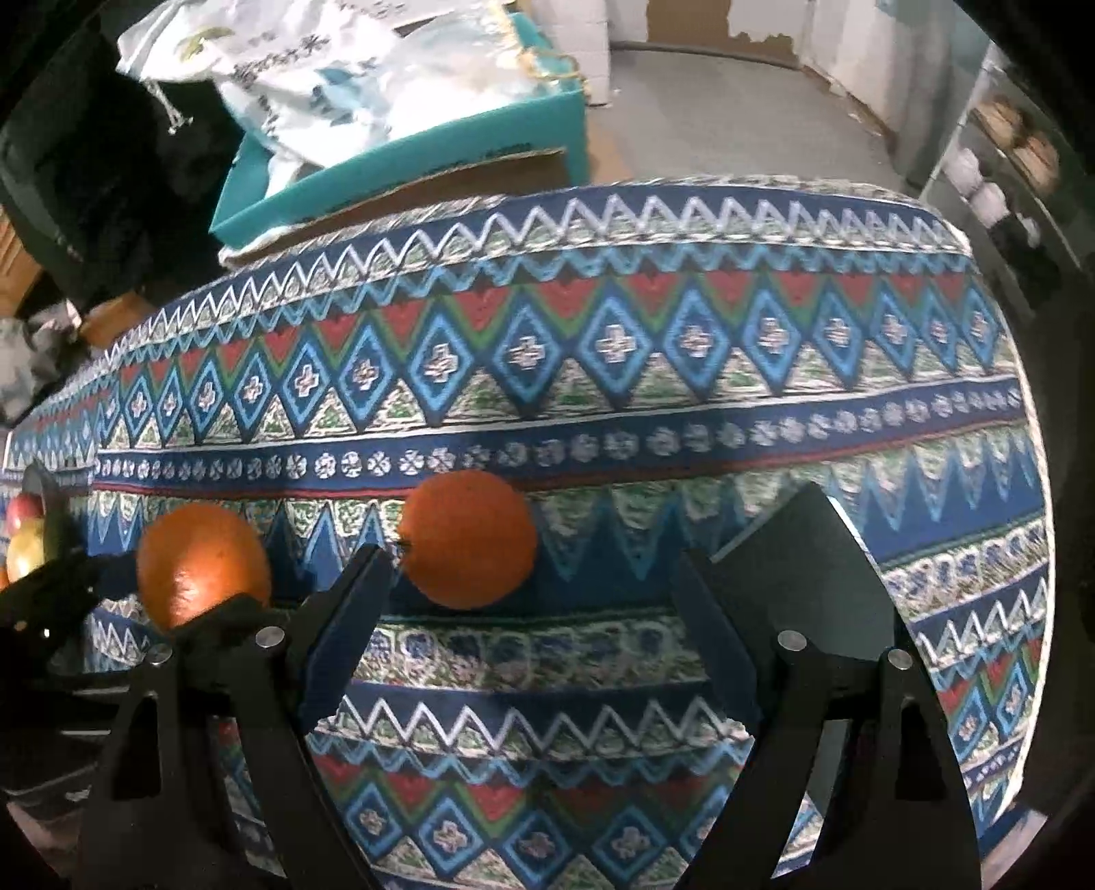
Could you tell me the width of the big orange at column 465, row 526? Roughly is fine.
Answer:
That'd be about 0.04 metres.
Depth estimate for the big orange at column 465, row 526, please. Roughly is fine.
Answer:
Somewhere near 0.12 metres.
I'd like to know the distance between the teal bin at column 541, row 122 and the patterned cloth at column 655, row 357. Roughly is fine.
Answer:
Estimated: 0.25 metres.
